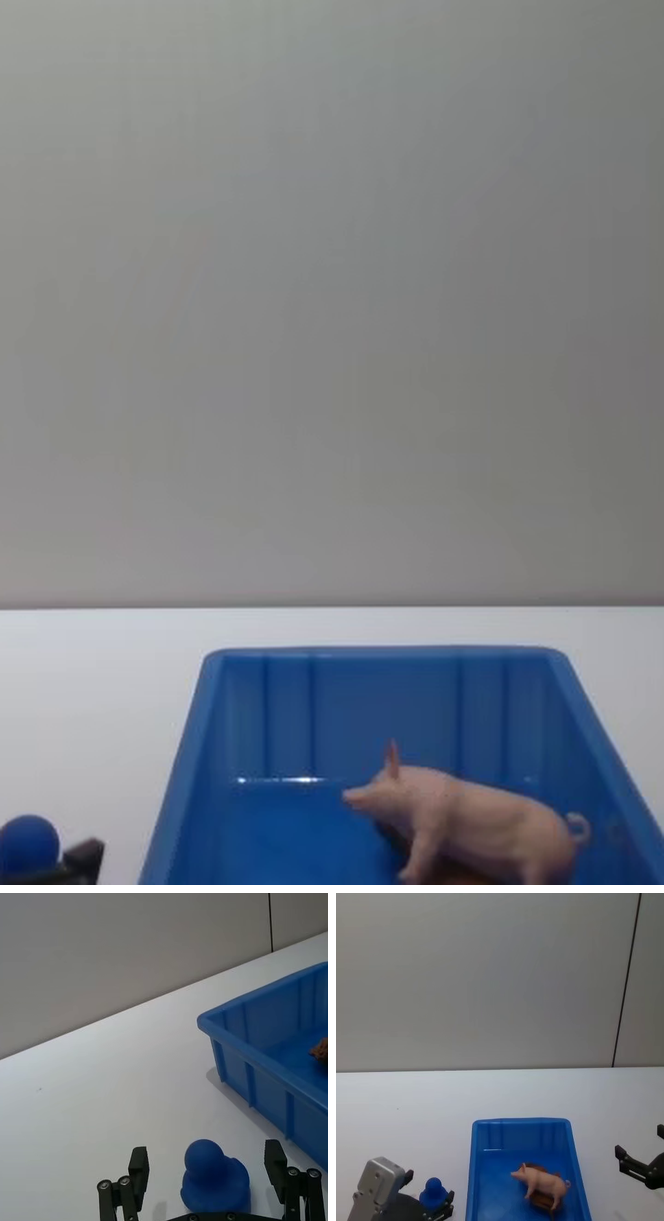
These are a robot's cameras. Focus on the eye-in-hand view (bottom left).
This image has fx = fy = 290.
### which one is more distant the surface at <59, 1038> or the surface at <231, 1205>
That's the surface at <59, 1038>.

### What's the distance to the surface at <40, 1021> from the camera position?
About 476 mm.

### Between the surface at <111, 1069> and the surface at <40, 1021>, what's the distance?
My estimate is 189 mm.

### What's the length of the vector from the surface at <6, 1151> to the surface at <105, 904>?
Straight line: 363 mm.

